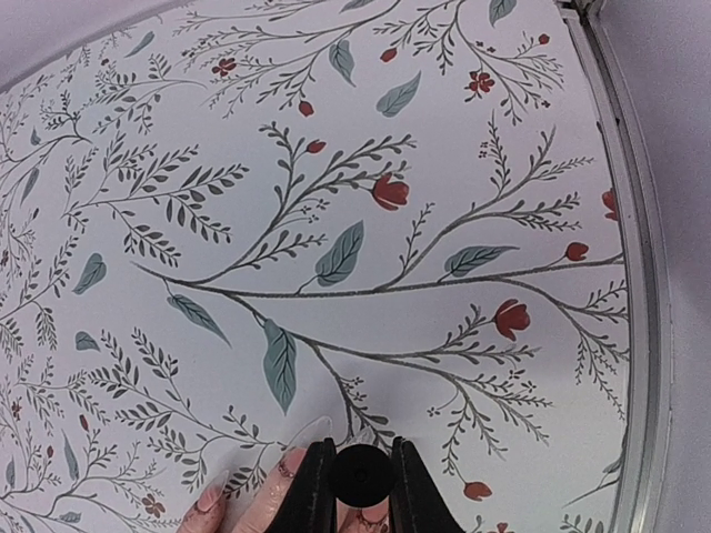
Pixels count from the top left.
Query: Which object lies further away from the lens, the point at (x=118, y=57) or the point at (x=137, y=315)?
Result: the point at (x=118, y=57)
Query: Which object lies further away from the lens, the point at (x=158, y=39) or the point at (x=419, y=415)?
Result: the point at (x=158, y=39)
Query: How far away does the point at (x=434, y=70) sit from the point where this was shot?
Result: 17.0 centimetres
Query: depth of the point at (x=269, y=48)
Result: 18.8 centimetres
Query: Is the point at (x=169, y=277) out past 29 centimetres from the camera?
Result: no
